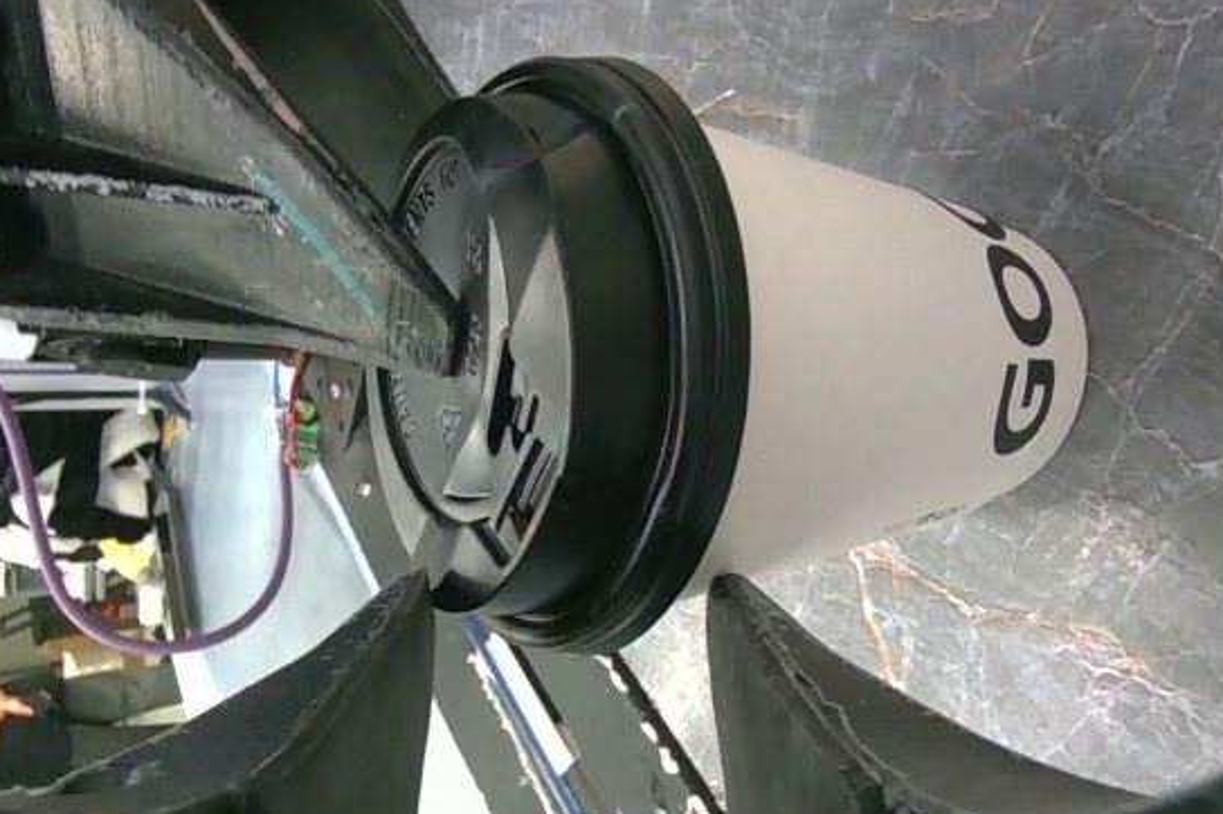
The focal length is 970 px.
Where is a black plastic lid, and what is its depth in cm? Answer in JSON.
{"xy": [556, 455], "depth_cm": 11.6}
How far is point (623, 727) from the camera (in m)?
0.325
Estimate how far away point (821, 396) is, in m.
0.128
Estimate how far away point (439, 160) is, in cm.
13.8
